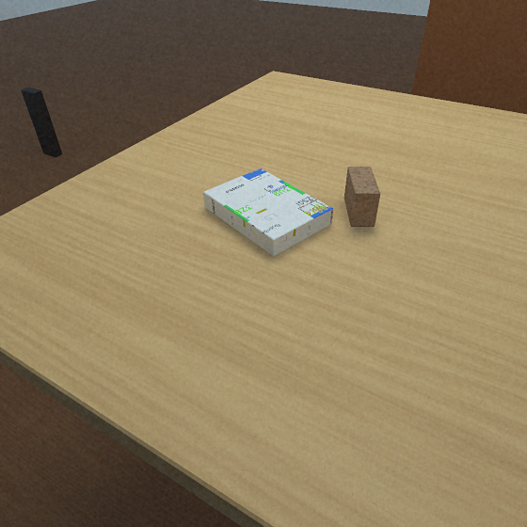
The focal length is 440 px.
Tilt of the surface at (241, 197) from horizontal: 0 deg
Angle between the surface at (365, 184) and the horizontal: 0 deg
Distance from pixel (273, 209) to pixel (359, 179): 9.7 cm
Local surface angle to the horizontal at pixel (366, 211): 90 deg
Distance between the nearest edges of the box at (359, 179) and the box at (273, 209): 2.0 cm
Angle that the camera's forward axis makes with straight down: 50 deg
